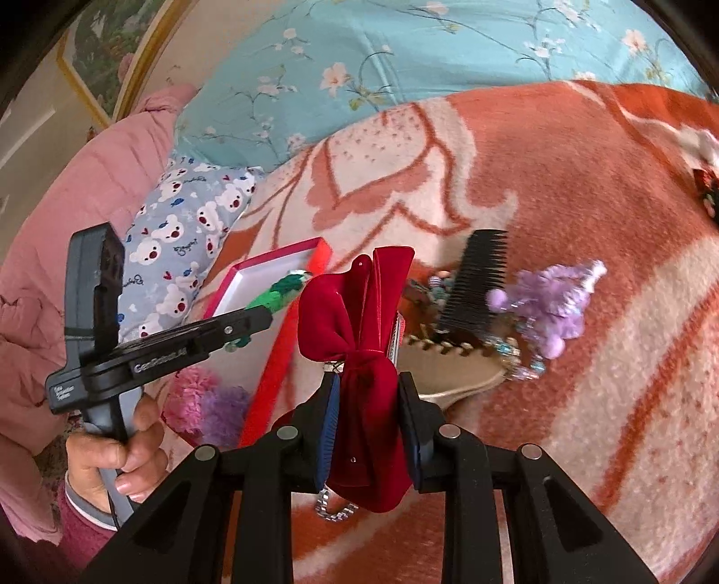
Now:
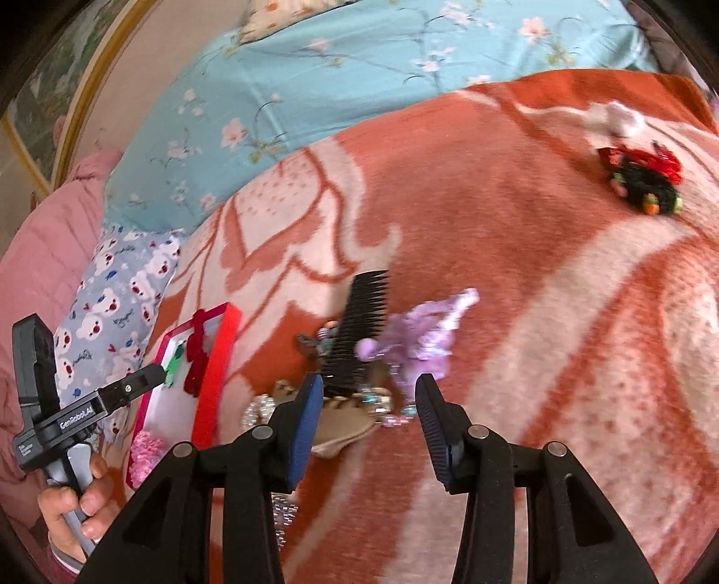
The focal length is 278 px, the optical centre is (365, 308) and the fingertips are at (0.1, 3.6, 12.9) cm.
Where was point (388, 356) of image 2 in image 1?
[522, 309]
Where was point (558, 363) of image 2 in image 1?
[665, 343]
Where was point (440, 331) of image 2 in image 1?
[583, 290]
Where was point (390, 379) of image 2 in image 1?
[520, 333]
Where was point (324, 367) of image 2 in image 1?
[442, 313]
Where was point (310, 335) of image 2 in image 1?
[419, 281]
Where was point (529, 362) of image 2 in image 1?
[643, 338]
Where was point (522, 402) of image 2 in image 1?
[638, 372]
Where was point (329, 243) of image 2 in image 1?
[438, 197]
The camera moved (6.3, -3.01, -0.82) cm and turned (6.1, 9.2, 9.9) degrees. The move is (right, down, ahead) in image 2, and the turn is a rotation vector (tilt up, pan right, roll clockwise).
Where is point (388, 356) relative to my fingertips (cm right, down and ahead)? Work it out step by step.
In image 1: (522, 309)
Lens distortion: too large to triangulate
Depth ≈ 18.9 cm
Right of the camera = (x − centre x) × depth ÷ focal length = (388 − 365) × 18.9 ÷ 278 = 1.6 cm
Down from the camera = (y − centre y) × depth ÷ focal length = (356 − 308) × 18.9 ÷ 278 = 3.3 cm
From the fingertips = (right, down, depth) − fingertips = (1.6, 3.3, 18.9) − (0.1, 3.6, 12.9) = (1.5, -0.3, 6.0) cm
Between the fingers? no
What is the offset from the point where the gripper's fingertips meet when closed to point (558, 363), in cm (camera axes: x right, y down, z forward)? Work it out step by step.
In image 1: (665, 343)
Lens distortion: too large to triangulate
Depth ≈ 13.1 cm
Right of the camera ≈ 11.2 cm
Down from the camera ≈ 3.2 cm
From the fingertips = (right, down, depth) − fingertips = (11.2, 3.2, 13.1) − (0.1, 3.6, 12.9) = (11.1, -0.4, 0.2) cm
Between the fingers? no
